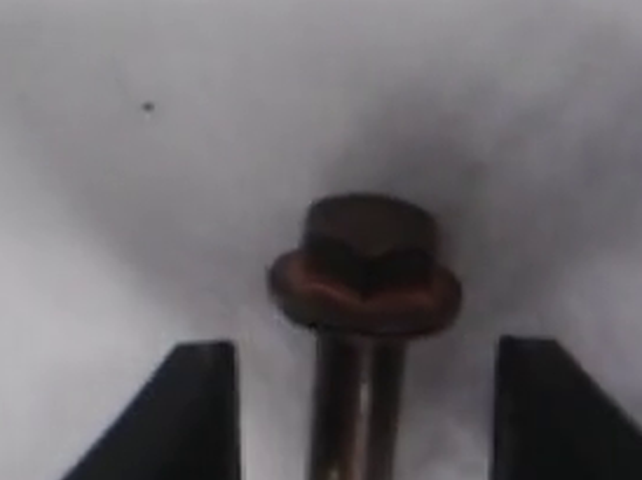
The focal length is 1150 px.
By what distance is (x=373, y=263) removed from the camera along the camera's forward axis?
121 mm

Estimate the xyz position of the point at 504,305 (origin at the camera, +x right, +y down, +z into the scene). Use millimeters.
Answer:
(21, 7, 130)

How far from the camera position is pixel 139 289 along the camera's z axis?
0.148 metres

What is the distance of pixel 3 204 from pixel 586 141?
0.250 ft

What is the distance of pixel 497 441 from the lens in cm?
11.6

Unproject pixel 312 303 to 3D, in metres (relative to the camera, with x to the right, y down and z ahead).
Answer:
(-0.001, 0.007, 0.122)

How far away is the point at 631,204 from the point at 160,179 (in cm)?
5.7

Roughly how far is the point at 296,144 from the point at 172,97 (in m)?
0.017

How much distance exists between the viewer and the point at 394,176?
13.1 centimetres

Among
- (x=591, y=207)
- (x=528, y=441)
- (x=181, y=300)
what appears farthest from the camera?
(x=181, y=300)

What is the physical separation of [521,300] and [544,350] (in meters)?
0.016

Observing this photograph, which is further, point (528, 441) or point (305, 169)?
point (305, 169)

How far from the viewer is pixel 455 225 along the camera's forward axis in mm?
130

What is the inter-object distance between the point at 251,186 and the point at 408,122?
0.021m

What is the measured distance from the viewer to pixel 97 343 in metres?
0.152

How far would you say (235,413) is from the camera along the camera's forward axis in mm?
118

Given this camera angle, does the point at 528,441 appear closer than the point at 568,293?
Yes

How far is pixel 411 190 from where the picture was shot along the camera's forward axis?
131 millimetres

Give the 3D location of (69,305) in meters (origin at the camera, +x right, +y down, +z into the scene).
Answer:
(-0.033, 0.008, 0.153)

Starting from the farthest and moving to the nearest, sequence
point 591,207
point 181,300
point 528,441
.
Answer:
point 181,300, point 591,207, point 528,441

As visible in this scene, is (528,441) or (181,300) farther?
(181,300)

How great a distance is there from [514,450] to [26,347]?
0.075m

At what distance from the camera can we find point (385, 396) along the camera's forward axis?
13.1 centimetres
